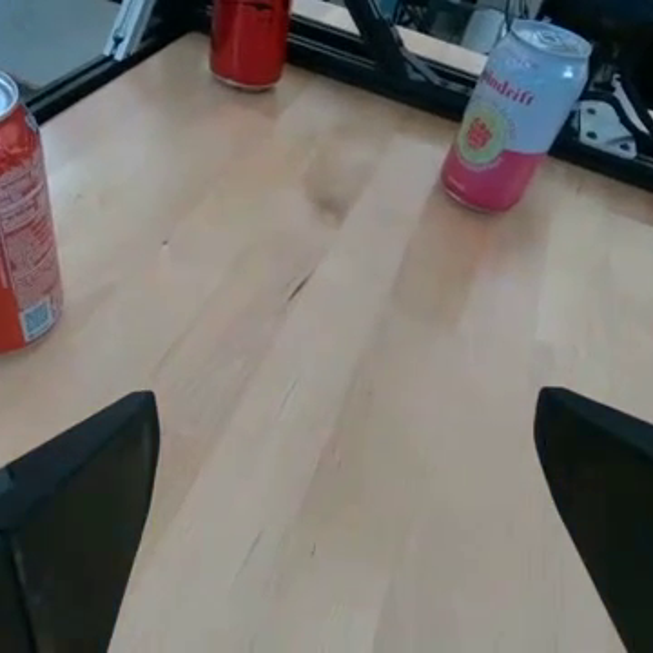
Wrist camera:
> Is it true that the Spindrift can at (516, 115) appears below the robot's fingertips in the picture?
No.
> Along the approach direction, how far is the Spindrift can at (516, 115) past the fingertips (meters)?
0.315 meters.
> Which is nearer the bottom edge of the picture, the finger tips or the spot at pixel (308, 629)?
The spot at pixel (308, 629).
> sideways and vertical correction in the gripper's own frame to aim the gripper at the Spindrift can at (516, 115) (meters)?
0.144 meters to the right, 0.051 meters up.
